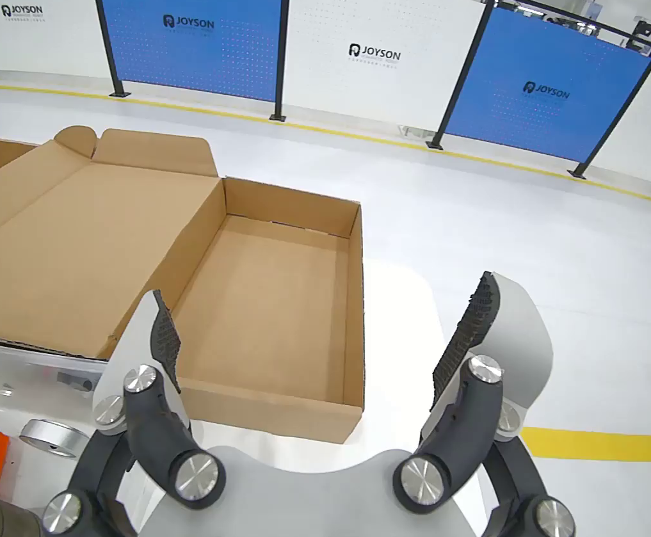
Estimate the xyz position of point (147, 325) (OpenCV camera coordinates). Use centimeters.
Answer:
(-5.8, 1.9, 9.5)

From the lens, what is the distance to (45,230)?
0.325m

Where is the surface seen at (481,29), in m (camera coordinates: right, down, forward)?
(1.137, -1.751, 2.214)

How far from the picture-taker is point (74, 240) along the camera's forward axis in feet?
1.041

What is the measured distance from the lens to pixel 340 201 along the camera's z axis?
18.22 inches

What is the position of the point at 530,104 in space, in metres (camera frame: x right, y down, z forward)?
(1.710, -1.367, 2.543)

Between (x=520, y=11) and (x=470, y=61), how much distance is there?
44.5 cm

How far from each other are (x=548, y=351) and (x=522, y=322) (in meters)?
0.010

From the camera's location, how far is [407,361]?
34.7cm

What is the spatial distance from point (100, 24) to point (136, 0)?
14.32 inches

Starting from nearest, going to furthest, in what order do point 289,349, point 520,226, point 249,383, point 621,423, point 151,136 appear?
point 249,383
point 289,349
point 151,136
point 621,423
point 520,226

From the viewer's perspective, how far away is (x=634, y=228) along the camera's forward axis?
252.6cm

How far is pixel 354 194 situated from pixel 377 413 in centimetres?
178.4

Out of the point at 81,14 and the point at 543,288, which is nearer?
the point at 543,288

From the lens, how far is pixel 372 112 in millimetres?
2682

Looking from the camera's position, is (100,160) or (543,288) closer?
(100,160)

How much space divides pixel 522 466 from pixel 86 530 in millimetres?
101

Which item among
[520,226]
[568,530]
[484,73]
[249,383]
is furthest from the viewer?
[484,73]

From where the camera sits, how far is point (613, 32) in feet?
6.834

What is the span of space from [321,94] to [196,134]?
1081 mm

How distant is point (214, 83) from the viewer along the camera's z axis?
254.9 cm

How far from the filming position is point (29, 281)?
0.885 feet

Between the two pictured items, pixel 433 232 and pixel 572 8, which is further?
pixel 572 8
